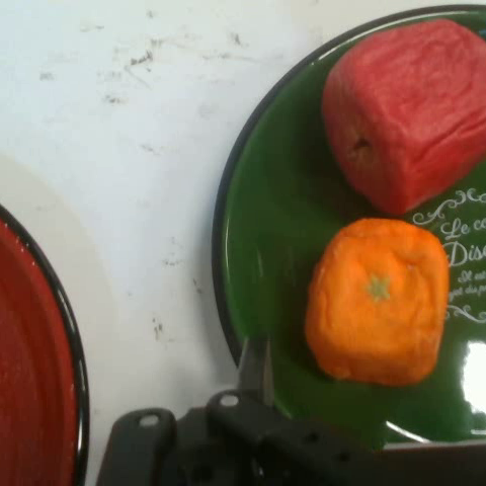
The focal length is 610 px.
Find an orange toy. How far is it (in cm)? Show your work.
Location: (379, 286)
Edges: (366, 381), (388, 219)
Apparent span = sqrt((388 - 366)**2 + (381 - 219)**2) = 163 px
Physical span ~ 6.3 cm
Depth = focal length * physical span / apparent span = 610 * 6.3 / 163 = 23.6 cm
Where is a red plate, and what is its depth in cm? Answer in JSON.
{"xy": [25, 370], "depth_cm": 24.7}
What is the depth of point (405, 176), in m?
0.238
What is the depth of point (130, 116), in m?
0.301
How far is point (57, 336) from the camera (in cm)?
23.0
